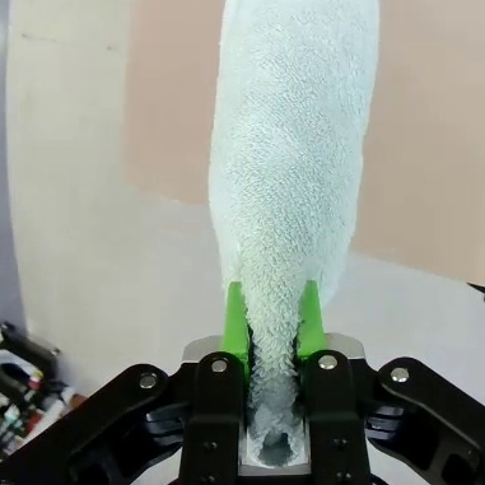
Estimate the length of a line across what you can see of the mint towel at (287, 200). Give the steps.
Physical size ≈ 5.4 cm
Edges: (209, 191), (356, 208)
Size in the image = √((356 - 209)² + (208 - 191)²) = 148 px
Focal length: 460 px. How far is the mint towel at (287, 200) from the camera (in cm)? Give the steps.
Depth = focal length · physical size / size in the image = 460 · 5.4 / 148 = 16.8 cm
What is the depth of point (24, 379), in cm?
227.5
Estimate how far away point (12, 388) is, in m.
2.05
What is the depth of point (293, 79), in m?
0.17
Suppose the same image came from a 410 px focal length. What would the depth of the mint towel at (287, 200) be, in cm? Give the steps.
Depth = focal length · physical size / size in the image = 410 · 5.4 / 148 = 15.0 cm
